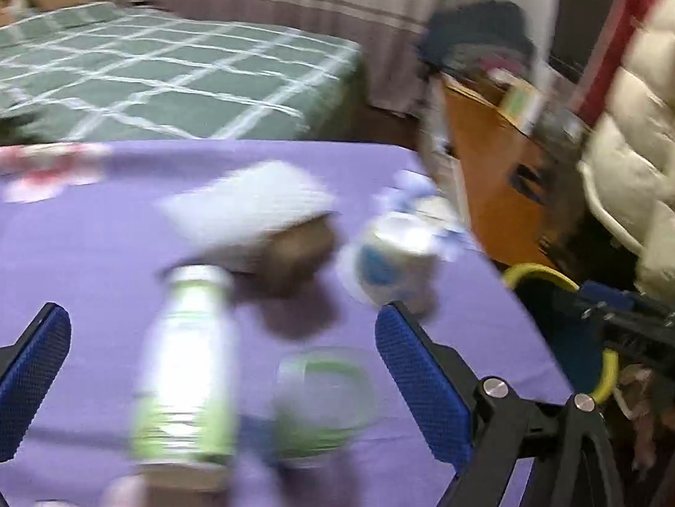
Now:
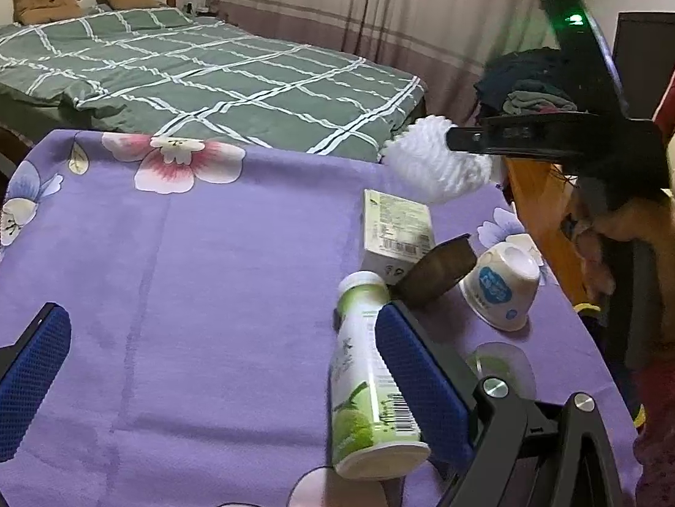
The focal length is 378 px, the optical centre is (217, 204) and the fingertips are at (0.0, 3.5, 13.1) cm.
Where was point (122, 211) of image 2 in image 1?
out of view
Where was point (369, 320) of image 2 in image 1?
[180, 321]
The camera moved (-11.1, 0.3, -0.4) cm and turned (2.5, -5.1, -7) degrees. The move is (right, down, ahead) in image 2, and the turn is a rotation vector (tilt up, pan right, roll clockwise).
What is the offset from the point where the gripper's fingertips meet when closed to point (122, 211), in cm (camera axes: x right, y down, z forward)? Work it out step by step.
Match in image 1: out of view, so can't triangulate
Depth by eye ≈ 36.0 cm
Right of the camera ≈ -9.3 cm
Down from the camera ≈ 0.7 cm
Offset = (right, down, depth) − fingertips = (-9.3, 0.7, 36.0) − (0.0, 3.5, 13.1) = (-9.3, -2.8, 22.9) cm
Between the fingers? no
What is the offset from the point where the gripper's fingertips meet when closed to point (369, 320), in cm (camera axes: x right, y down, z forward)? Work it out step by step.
Match in image 1: (180, 321)
Lens distortion: too large to triangulate
Depth by eye ≈ 21.8 cm
Right of the camera ≈ 9.6 cm
Down from the camera ≈ 7.3 cm
Offset = (right, down, depth) − fingertips = (9.6, 7.3, 21.8) − (0.0, 3.5, 13.1) = (9.6, 3.8, 8.7) cm
Between the fingers? no
